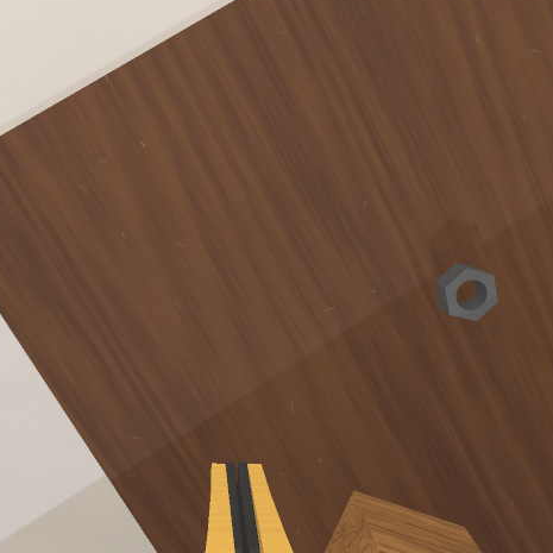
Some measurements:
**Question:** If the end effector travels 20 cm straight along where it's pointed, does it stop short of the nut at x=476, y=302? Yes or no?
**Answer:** no

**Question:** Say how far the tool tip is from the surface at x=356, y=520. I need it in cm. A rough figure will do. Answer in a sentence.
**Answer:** The surface at x=356, y=520 lies roughly 15 cm from the fingertips.

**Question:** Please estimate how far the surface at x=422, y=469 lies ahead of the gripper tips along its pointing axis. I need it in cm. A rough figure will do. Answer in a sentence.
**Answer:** Measured along the approach axis, the fingertips are short of the surface at x=422, y=469 by 12 cm.

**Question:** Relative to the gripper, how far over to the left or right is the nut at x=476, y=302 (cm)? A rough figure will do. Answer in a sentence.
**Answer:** The arm's lateral step to align the jaws with the nut at x=476, y=302 is 10 cm right.

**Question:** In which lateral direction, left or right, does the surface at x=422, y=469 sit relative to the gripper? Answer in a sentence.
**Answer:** With respect to the fingers, the surface at x=422, y=469 is located on the right.

